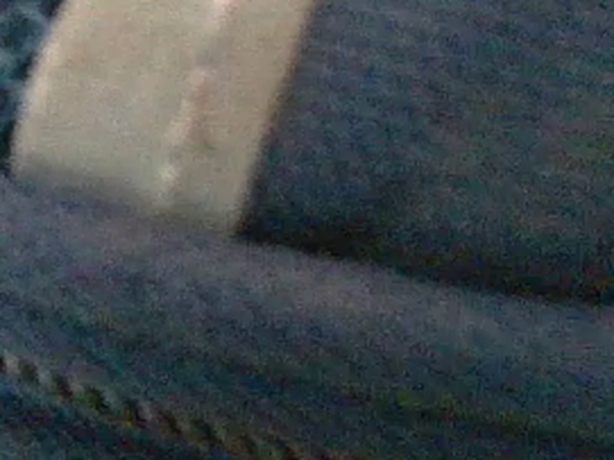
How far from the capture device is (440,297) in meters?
0.060

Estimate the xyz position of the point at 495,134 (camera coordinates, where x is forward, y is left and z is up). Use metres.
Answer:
(0.061, -0.012, 0.006)

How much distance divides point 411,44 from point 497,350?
2.1 cm

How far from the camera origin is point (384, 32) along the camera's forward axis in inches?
2.40

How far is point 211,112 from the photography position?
0.201ft

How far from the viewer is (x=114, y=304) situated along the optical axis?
5.8 cm

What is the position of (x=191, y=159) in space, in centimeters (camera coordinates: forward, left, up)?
(6.1, 0.8, 0.5)

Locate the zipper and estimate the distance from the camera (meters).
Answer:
(114, 404), 0.063 meters

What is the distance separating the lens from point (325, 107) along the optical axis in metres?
0.061

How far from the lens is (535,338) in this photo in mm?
59

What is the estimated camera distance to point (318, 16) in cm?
6.1

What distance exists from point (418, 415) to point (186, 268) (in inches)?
0.73

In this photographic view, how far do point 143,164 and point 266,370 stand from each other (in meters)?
0.016

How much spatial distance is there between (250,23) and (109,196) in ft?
0.051

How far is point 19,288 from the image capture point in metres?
0.059
